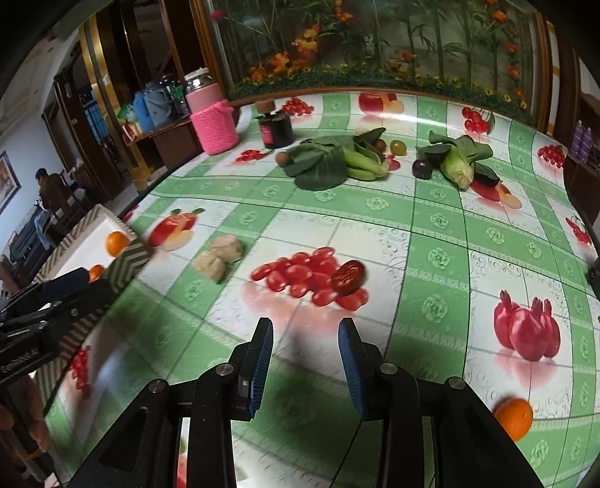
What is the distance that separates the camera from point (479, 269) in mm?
158

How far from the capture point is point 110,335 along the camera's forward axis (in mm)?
171

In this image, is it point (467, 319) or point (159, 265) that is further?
point (159, 265)

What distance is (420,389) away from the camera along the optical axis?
2.67 inches

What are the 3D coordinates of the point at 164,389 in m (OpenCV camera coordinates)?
(-0.048, 0.043, 0.063)

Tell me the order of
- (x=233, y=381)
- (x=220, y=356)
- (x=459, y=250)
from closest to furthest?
(x=233, y=381) → (x=220, y=356) → (x=459, y=250)

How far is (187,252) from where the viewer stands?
0.23 meters

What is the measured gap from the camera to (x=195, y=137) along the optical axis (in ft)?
3.87

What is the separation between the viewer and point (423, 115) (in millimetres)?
324

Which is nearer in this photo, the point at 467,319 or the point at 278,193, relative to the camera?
the point at 467,319

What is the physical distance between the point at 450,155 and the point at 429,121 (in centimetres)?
17.7

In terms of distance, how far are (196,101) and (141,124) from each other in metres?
1.51

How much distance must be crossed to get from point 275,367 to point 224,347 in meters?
0.04

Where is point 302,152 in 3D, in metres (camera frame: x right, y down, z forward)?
(0.000, -0.156, 0.286)

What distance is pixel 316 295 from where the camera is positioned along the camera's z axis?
0.560 feet

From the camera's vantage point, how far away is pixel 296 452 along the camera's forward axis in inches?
4.08

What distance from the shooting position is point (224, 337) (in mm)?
160

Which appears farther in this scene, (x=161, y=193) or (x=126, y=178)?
(x=126, y=178)

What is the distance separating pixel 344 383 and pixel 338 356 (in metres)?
0.02

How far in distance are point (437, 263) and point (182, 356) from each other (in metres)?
0.22

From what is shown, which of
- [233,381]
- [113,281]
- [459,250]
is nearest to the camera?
[233,381]

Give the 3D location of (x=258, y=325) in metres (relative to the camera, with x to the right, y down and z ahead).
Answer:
(-0.022, 0.029, 0.112)
